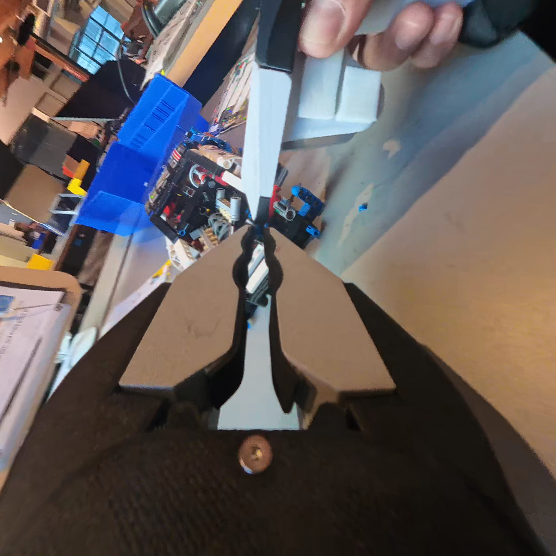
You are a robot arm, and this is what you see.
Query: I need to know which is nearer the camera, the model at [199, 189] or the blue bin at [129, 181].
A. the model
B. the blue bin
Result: A. the model
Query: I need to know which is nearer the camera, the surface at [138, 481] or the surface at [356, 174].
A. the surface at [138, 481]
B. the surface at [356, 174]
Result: A. the surface at [138, 481]
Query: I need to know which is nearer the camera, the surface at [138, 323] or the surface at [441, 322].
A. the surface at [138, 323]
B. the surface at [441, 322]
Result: A. the surface at [138, 323]
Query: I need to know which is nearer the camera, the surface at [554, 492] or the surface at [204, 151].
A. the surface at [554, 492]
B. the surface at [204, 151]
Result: A. the surface at [554, 492]
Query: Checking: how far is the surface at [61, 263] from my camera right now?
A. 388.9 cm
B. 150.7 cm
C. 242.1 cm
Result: B. 150.7 cm
